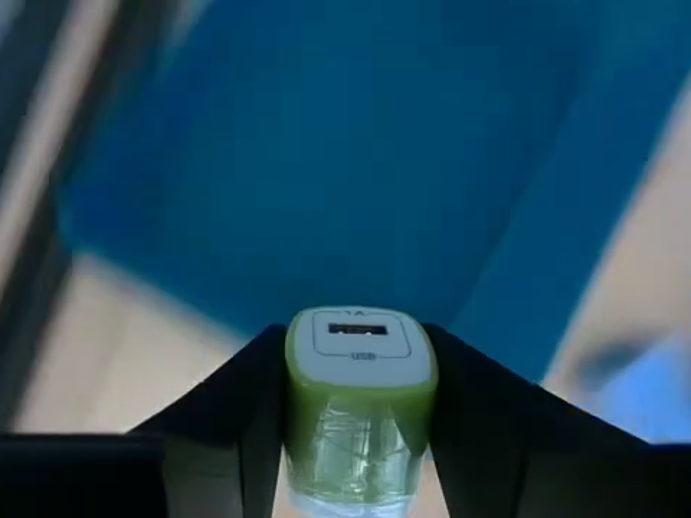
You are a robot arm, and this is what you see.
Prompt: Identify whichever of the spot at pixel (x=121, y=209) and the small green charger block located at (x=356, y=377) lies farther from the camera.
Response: The spot at pixel (x=121, y=209).

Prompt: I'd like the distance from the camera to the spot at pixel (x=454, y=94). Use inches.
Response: 10.4 inches.

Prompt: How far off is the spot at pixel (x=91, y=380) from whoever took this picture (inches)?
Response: 8.0 inches.

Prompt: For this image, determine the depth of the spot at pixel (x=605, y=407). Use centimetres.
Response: 27.8 centimetres.

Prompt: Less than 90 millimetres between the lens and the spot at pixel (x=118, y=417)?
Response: No.

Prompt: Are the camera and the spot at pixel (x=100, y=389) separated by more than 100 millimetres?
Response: Yes.

